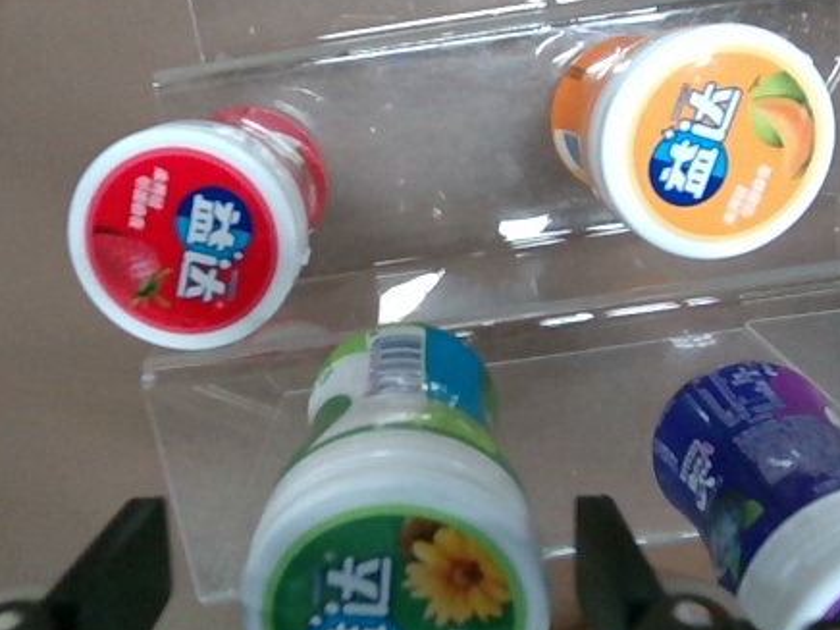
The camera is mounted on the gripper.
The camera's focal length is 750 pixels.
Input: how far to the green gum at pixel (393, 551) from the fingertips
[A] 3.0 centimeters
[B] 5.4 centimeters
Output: A
